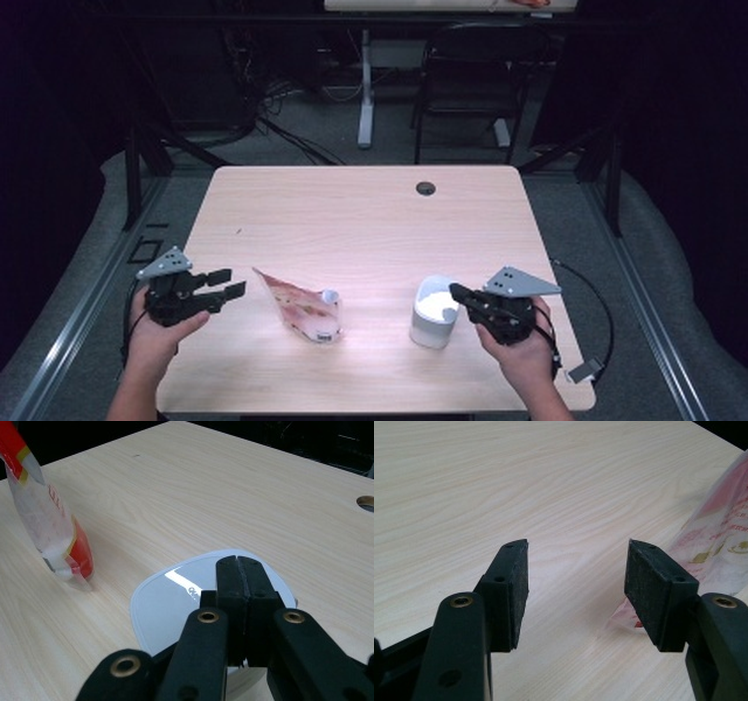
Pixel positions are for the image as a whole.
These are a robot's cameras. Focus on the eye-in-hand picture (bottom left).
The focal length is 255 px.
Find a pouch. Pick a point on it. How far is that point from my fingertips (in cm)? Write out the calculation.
Where the fingertips would meet: at (234, 575), depth ≈ 11.2 cm
Pouch: at (48, 520), depth ≈ 22.4 cm
Forward = object depth − fingertip depth = 22.4 − 11.2 = 11.2 cm
Right of the fingertips ≈ -15.6 cm
Down from the fingertips ≈ -4.2 cm
Total distance = √(forward² + right² + down²) = √(11.2² + (-15.6)² + (-4.2)²) = 19.7 cm
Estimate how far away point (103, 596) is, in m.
0.285
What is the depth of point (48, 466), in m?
0.506
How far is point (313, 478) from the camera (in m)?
0.462
